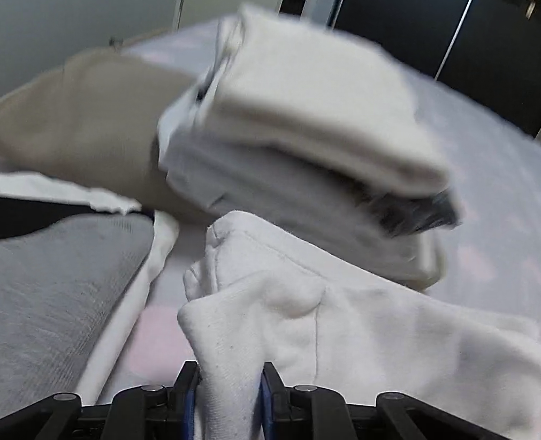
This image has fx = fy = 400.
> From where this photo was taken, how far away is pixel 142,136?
The camera depth at pixel 142,136 is 38.9cm.
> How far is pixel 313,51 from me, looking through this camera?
Pixel 313,51 is at a depth of 36.5cm.
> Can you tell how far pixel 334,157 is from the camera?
Relative to the camera, pixel 334,157 sits at a depth of 28.5cm.
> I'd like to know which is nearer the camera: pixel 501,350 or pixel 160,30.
Between pixel 501,350 and pixel 160,30, the one more in the foreground is pixel 501,350.
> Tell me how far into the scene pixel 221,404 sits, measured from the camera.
Looking through the camera, pixel 221,404 is about 11.7cm away.
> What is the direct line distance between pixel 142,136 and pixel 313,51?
Pixel 142,136 and pixel 313,51 are 18.9cm apart.
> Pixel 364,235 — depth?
The image puts pixel 364,235 at a depth of 33.2cm.
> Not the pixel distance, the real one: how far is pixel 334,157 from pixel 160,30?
A string stretched from pixel 334,157 to pixel 160,30 would measure 230.6cm.
